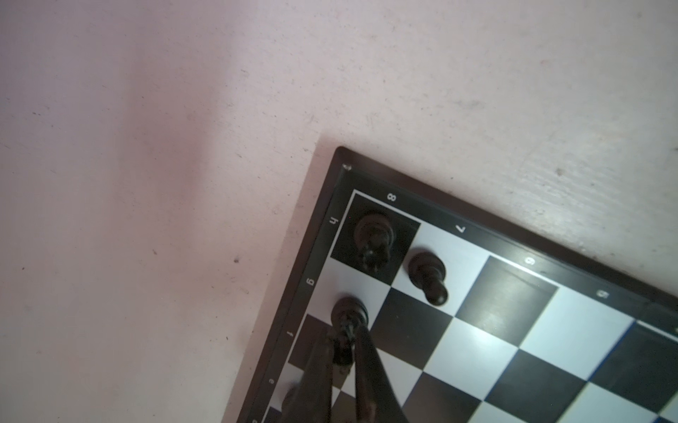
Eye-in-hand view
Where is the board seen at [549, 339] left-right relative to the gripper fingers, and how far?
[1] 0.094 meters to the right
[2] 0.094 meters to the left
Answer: [1]
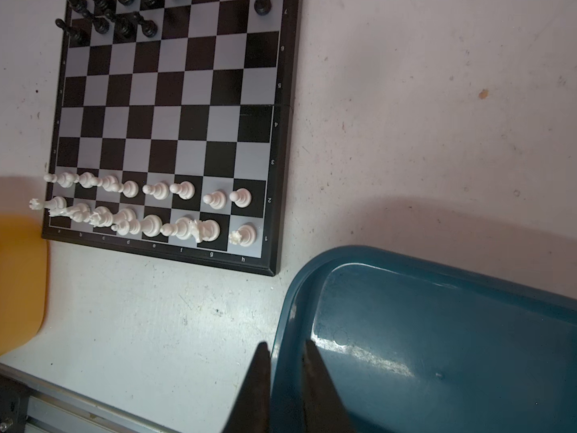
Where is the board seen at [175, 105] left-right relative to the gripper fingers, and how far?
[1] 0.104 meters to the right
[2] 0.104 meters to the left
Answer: [2]
